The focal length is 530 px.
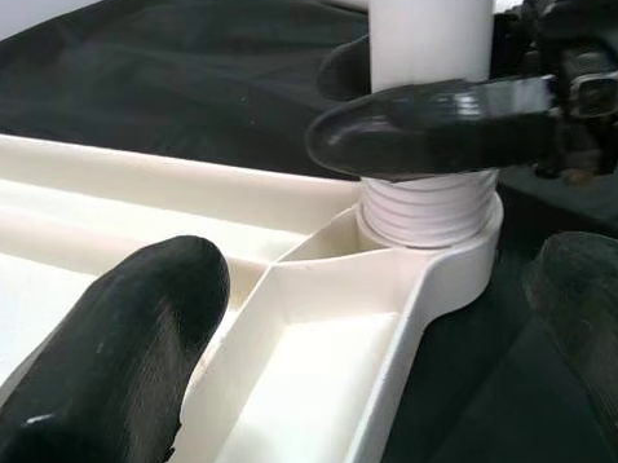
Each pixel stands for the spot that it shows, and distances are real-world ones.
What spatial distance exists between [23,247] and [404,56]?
8.44 inches

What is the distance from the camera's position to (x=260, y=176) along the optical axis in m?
0.239

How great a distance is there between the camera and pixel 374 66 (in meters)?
0.173

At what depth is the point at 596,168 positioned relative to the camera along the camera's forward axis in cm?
15.9

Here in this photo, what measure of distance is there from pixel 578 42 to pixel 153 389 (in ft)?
0.469

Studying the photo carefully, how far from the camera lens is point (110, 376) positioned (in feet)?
0.202

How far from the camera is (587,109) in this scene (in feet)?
0.459

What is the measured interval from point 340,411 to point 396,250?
0.201 ft

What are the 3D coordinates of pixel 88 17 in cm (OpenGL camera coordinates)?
(-24.3, 23.7, -58.5)

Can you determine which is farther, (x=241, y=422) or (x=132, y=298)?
(x=241, y=422)

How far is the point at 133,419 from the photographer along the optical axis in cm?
6.5

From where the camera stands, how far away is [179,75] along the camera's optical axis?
47.7 centimetres

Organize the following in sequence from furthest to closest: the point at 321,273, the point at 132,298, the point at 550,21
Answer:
the point at 321,273, the point at 550,21, the point at 132,298

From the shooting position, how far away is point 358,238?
0.221 m

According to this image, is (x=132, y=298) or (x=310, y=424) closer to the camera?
(x=132, y=298)

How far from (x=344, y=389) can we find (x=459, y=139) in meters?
0.099

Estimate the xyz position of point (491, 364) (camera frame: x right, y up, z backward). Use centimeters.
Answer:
(7.7, -5.6, -21.6)

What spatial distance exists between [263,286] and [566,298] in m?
0.127

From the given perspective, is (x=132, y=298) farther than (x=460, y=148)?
No

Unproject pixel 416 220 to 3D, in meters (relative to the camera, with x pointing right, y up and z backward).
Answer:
(0.040, 0.004, -0.190)

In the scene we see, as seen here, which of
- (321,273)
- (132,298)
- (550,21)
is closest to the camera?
(132,298)

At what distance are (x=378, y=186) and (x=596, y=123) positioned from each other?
0.074m

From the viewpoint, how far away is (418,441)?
19.7cm
